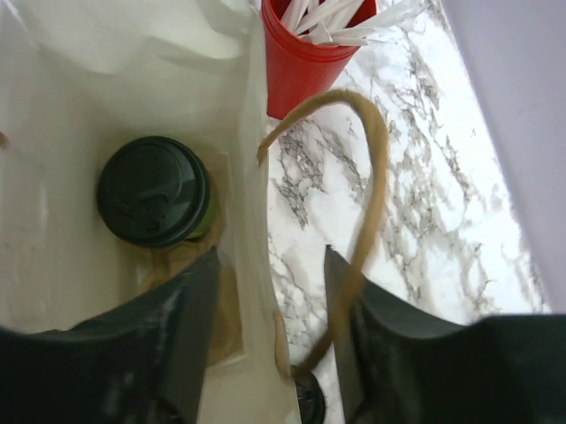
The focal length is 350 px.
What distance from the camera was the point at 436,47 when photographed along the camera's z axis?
53.2cm

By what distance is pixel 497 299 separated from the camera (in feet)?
1.600

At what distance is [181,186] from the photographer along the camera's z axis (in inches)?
10.47

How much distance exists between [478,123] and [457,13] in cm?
17.6

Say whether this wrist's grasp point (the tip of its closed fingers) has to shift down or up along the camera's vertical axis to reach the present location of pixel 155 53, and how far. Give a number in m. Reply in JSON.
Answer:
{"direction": "up", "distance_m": 0.110}

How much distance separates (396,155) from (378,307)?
43.5 centimetres

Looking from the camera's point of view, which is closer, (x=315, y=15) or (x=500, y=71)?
(x=315, y=15)

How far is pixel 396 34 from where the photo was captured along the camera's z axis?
0.518m

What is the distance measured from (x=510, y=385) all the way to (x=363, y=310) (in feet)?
0.176

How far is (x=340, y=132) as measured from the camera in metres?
0.470

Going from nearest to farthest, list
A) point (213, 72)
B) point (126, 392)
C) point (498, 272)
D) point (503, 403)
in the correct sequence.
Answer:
point (503, 403) < point (126, 392) < point (213, 72) < point (498, 272)

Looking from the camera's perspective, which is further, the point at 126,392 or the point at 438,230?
the point at 438,230

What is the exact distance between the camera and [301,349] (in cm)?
41.4

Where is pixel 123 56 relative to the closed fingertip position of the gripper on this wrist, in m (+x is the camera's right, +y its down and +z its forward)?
(-0.084, -0.107, 0.042)

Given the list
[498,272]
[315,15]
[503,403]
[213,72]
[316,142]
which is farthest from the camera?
[498,272]

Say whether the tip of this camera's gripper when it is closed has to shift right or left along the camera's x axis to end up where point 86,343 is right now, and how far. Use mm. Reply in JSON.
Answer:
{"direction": "left", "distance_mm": 23}

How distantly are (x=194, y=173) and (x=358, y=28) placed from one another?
19.4 centimetres

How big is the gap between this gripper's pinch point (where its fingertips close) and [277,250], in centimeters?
27.8

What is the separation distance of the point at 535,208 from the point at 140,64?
1.787ft

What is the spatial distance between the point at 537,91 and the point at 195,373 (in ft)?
1.795

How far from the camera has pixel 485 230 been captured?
1.644 feet

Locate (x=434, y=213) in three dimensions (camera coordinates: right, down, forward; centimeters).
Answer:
(20.9, -0.1, 48.5)

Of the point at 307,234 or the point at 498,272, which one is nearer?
the point at 307,234

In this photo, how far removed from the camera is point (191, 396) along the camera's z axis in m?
0.101

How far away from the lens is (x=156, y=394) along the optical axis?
0.075m

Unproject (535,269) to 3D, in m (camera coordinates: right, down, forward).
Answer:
(0.373, 0.084, 0.511)

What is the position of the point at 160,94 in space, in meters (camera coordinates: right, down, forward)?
(-0.083, -0.079, 0.230)
